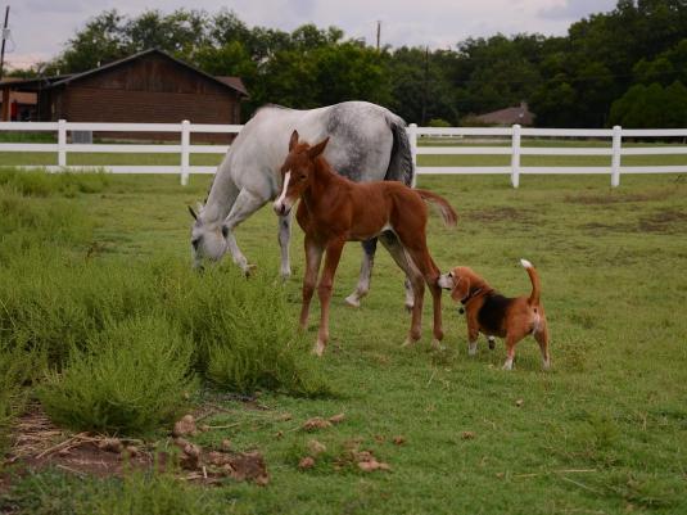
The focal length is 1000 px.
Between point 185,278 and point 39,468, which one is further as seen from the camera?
point 185,278

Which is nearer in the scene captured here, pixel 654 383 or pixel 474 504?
pixel 474 504

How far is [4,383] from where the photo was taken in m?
5.32

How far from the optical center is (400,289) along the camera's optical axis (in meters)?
9.65

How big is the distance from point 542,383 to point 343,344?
1.61 m

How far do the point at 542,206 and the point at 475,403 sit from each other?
11.5 m

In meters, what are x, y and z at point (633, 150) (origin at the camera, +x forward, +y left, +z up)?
(21.70, -6.33, 2.32)

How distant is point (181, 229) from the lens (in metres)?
13.7

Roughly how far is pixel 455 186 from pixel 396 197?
1329 centimetres

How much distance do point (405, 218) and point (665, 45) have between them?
250 feet

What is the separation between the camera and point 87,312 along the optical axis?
615 centimetres

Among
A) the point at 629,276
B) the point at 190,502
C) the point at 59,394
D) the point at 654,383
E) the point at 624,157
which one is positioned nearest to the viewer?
the point at 190,502

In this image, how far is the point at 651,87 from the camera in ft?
194

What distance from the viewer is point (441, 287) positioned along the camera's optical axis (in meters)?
7.09

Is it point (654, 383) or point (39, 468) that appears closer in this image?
point (39, 468)

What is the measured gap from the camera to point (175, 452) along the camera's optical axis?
427 centimetres

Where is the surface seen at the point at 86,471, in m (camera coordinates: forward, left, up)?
(4.28, 1.10, -0.92)

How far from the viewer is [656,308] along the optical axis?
868 centimetres

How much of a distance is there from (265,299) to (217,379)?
737 millimetres

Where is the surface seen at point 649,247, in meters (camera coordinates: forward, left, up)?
(12.30, -3.78, 0.13)

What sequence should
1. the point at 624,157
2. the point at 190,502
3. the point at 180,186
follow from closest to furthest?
the point at 190,502, the point at 180,186, the point at 624,157

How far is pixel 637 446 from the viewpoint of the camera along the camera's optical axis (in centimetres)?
498

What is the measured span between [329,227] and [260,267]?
55cm
